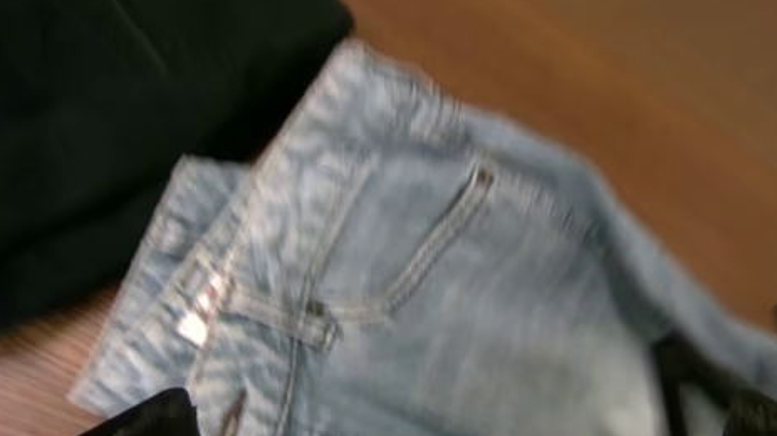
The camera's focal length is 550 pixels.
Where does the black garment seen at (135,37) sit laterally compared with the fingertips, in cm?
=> Roughly 15.7 cm to the left for the black garment seen at (135,37).
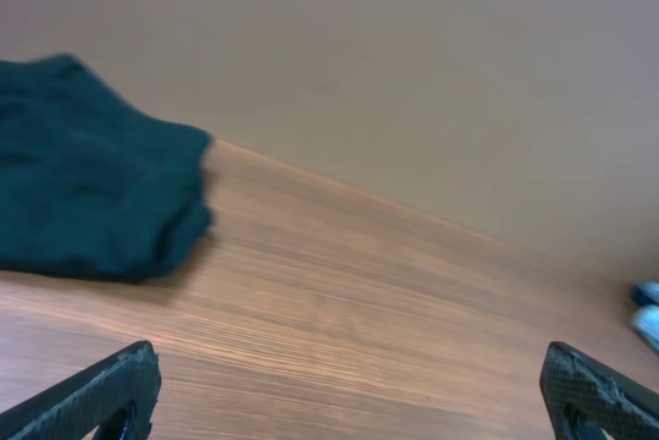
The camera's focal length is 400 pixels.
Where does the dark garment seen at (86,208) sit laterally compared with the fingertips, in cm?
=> Roughly 20.7 cm to the left for the dark garment seen at (86,208).
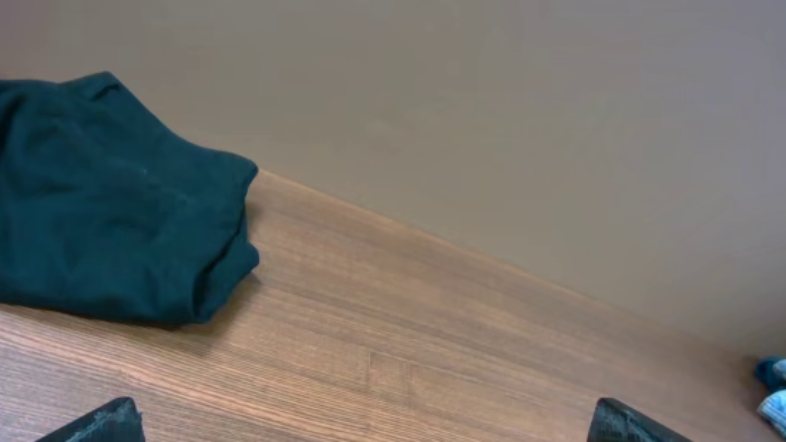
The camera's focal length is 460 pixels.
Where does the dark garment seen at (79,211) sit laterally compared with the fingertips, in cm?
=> Roughly 20.4 cm to the left for the dark garment seen at (79,211).
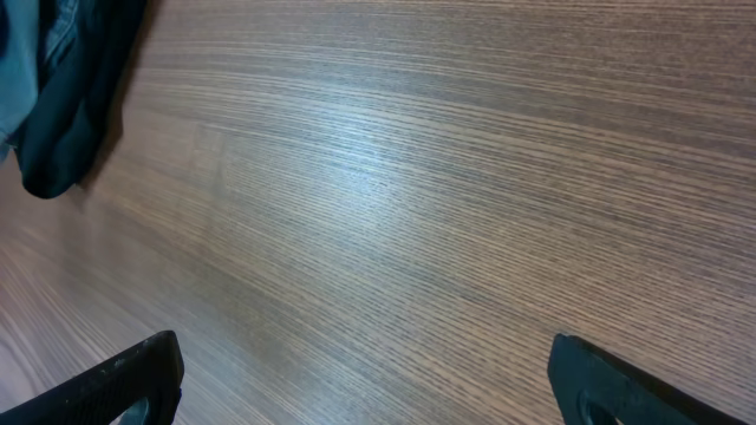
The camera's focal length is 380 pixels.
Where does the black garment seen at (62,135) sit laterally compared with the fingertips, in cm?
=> Roughly 30.5 cm to the left for the black garment seen at (62,135).
